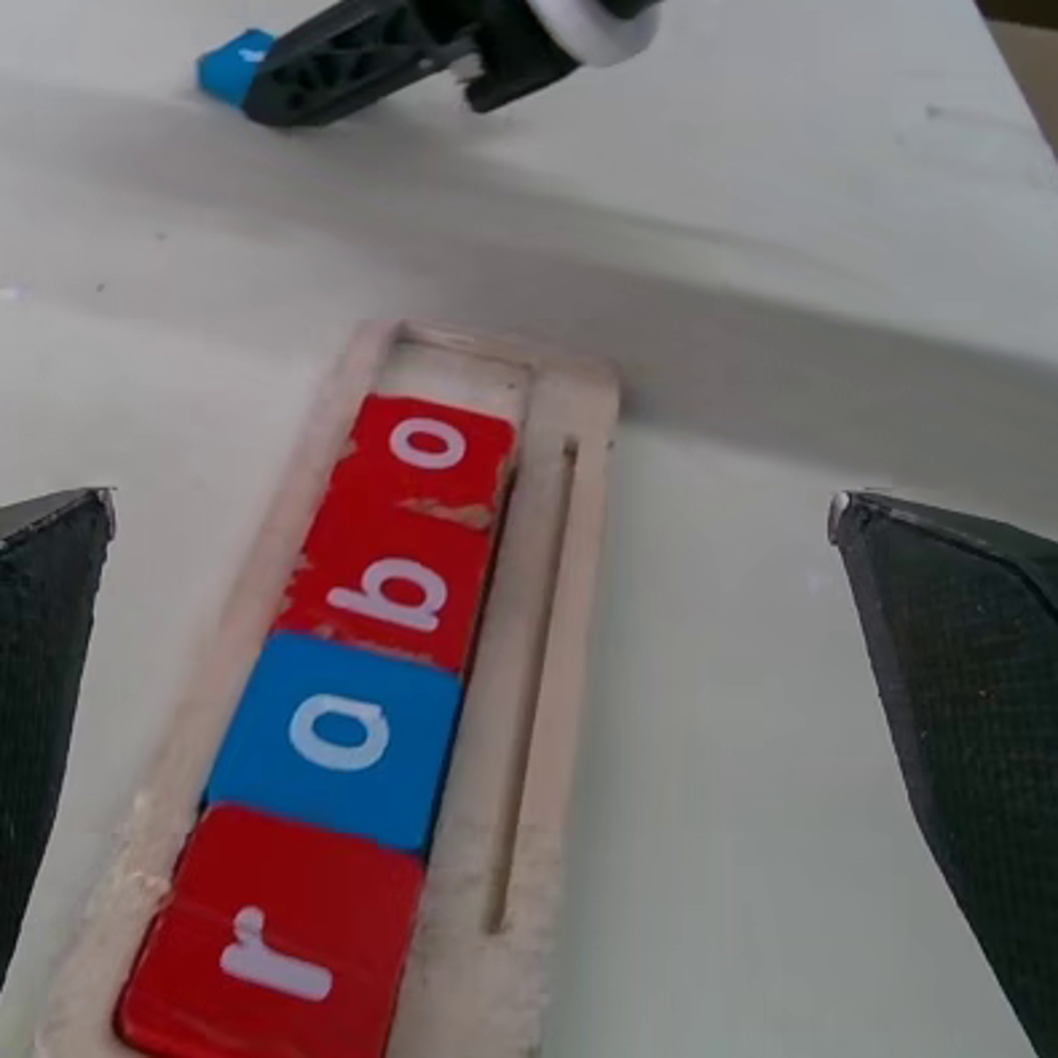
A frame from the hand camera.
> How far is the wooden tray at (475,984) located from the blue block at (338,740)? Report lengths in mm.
~37mm
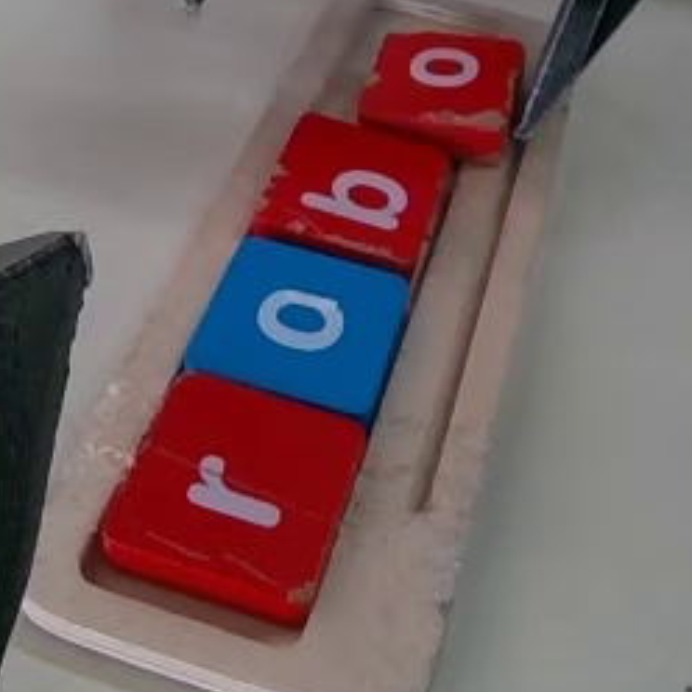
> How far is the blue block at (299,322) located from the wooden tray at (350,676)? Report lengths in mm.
~58mm
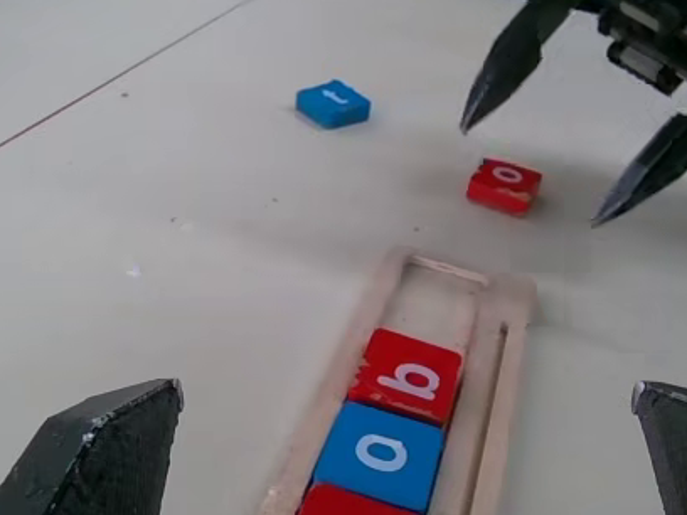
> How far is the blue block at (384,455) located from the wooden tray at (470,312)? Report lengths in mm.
~82mm
